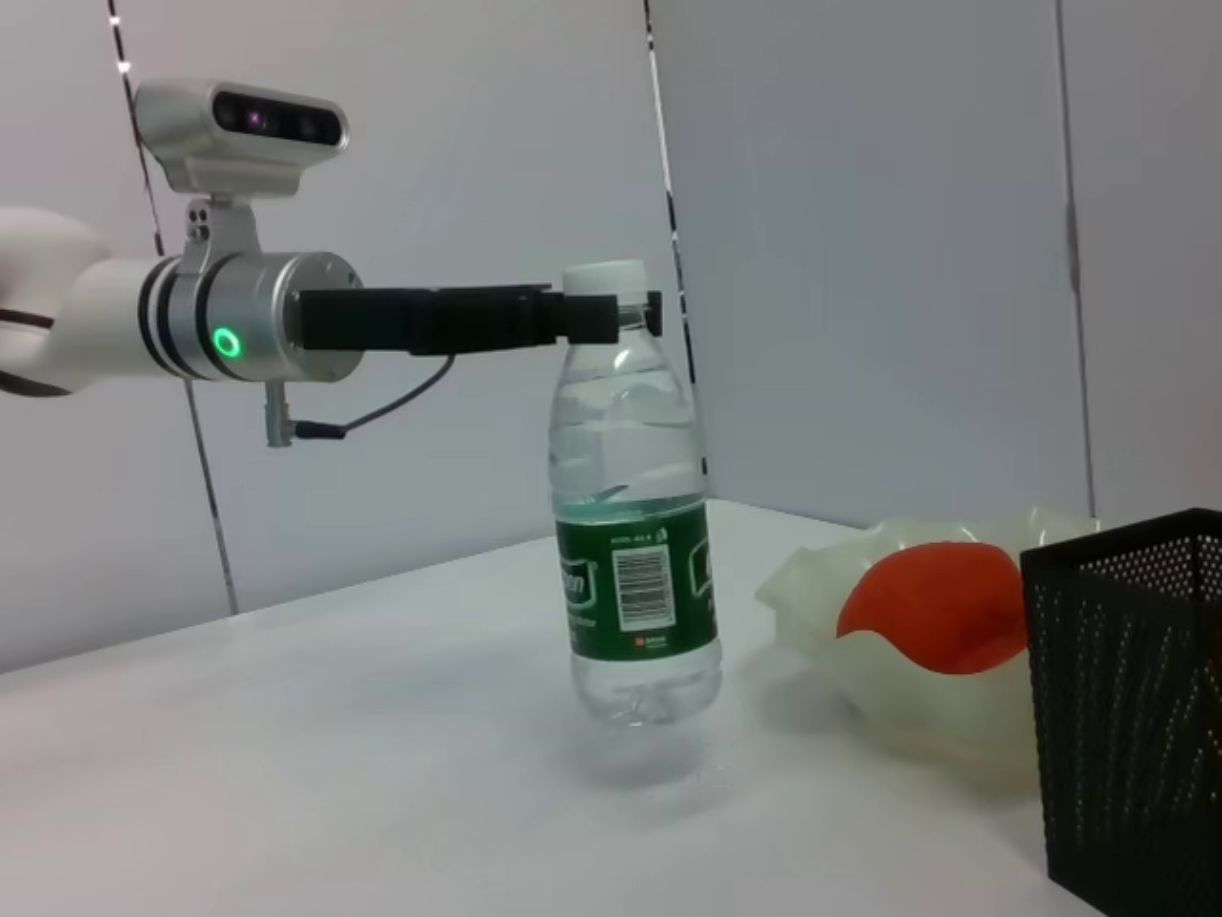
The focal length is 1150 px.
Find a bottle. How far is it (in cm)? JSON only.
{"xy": [625, 463], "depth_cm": 43.4}
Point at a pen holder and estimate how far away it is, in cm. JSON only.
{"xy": [1121, 600], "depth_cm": 31.8}
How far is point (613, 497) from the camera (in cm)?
43.5
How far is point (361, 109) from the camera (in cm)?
86.8
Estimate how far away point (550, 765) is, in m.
0.52
